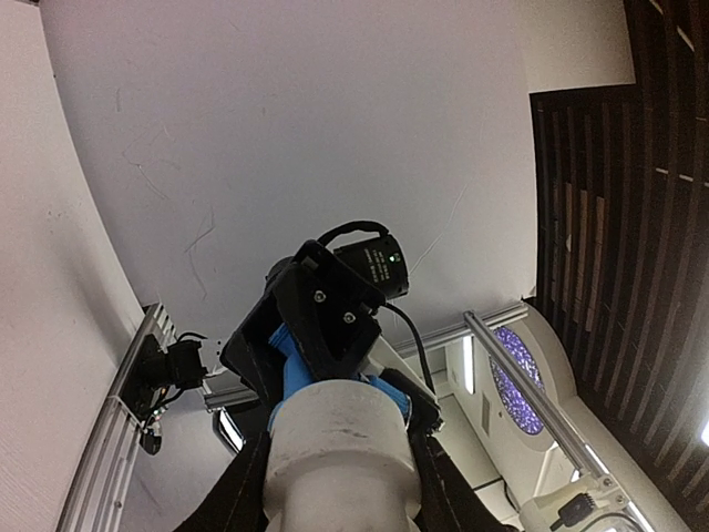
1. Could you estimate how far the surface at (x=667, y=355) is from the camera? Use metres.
1.472 metres
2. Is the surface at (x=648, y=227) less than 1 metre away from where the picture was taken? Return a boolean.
false
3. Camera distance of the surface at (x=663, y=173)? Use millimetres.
1293 millimetres
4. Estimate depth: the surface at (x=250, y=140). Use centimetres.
68.9 centimetres
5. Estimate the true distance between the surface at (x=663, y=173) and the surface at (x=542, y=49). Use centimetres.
83.0 centimetres
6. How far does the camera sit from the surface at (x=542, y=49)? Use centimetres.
118.9 centimetres
